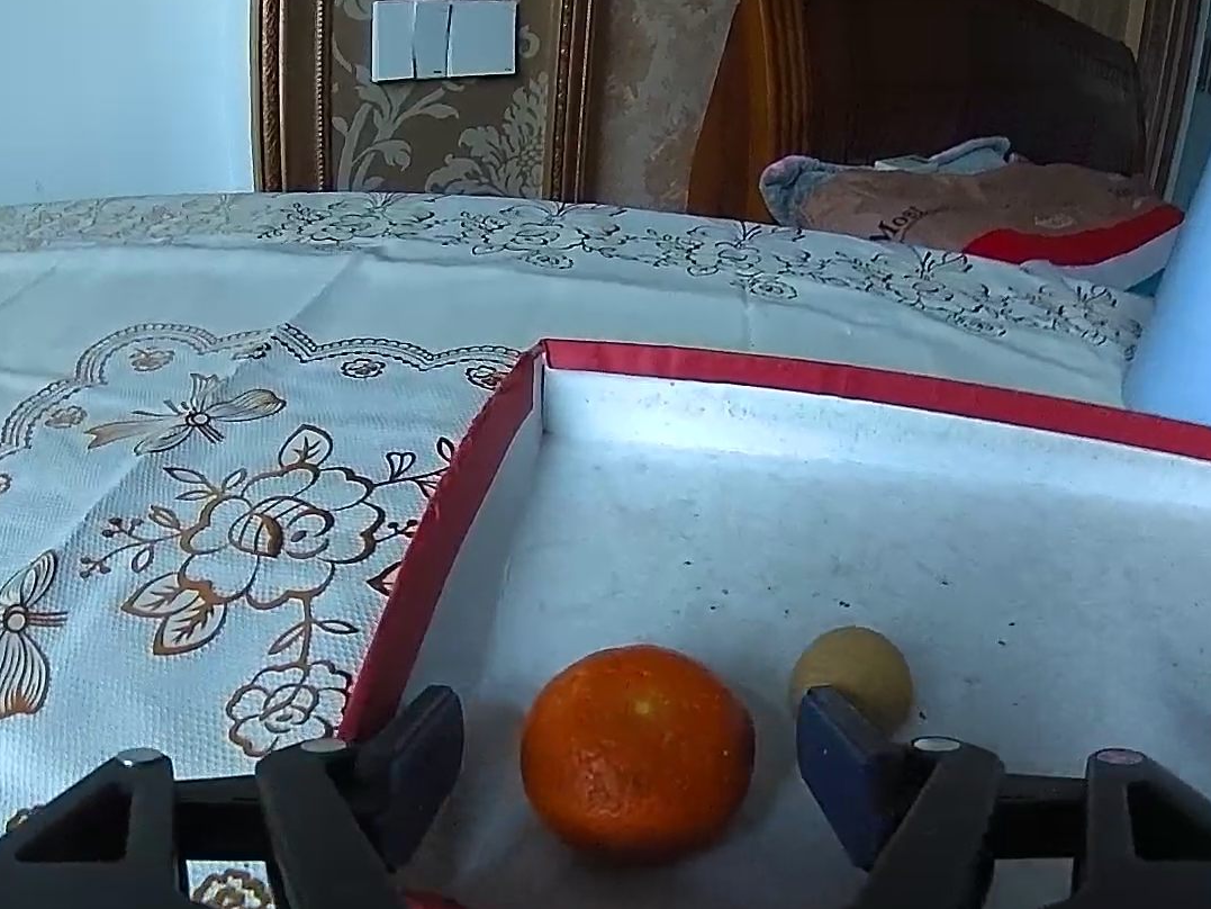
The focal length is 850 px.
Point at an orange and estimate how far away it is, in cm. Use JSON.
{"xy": [636, 753], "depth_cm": 14.1}
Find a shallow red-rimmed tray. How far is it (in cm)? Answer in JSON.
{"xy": [922, 396], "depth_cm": 27.1}
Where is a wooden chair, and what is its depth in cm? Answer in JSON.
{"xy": [910, 55], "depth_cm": 118.7}
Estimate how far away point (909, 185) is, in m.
1.05
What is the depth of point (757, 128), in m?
1.05
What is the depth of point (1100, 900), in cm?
6.0
